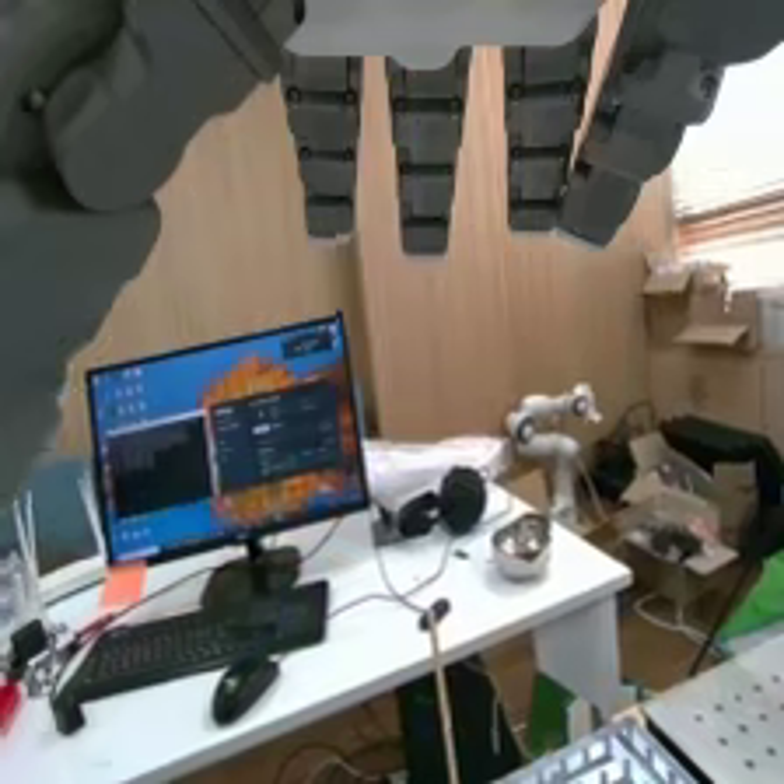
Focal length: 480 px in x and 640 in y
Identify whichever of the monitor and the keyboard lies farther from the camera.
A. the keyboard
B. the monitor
B
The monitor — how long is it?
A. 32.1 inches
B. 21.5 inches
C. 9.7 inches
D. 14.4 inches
B
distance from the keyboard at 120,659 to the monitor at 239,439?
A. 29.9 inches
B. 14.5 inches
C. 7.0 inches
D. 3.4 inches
B
